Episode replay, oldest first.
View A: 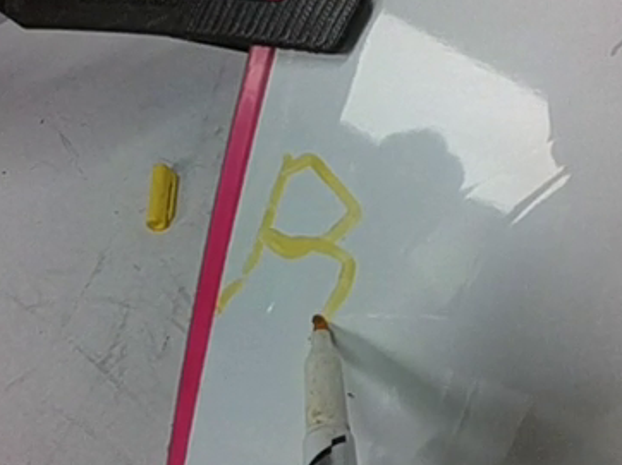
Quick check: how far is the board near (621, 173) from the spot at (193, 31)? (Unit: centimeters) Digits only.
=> 9.2
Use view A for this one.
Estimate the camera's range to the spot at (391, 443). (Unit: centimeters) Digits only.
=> 13.6
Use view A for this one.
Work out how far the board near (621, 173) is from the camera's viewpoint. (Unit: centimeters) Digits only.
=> 10.0
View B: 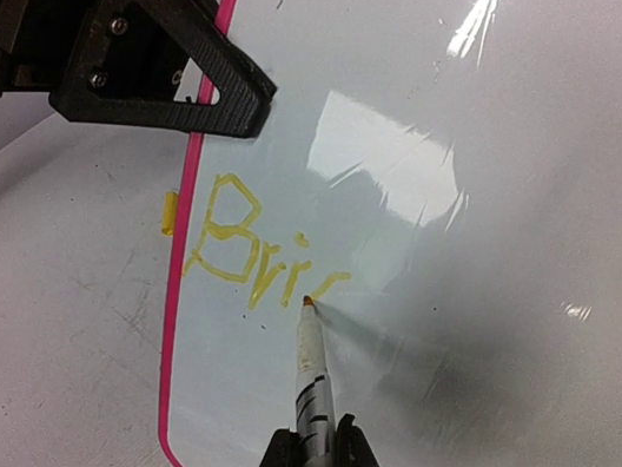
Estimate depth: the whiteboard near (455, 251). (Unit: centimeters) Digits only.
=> 11.3
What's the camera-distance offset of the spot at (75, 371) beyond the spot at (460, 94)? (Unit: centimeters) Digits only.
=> 15.7
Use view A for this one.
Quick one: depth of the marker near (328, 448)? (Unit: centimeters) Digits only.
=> 10.2
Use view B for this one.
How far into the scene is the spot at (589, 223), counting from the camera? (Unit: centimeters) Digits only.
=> 9.5
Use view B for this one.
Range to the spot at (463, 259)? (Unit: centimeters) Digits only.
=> 11.3
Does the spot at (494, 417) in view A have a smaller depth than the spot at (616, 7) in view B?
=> no
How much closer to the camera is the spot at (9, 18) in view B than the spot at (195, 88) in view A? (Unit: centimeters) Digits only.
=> 30.5
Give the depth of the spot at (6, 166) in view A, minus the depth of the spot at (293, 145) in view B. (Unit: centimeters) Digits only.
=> 25.1
